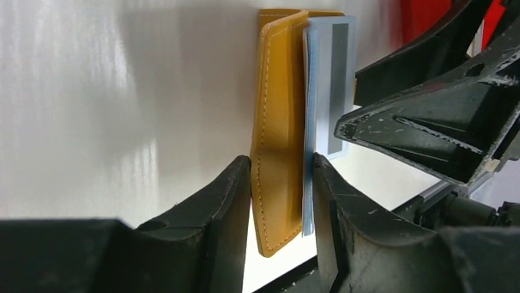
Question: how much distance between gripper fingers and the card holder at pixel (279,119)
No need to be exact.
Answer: approx 2 cm

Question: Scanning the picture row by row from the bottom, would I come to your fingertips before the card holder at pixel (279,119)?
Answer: yes

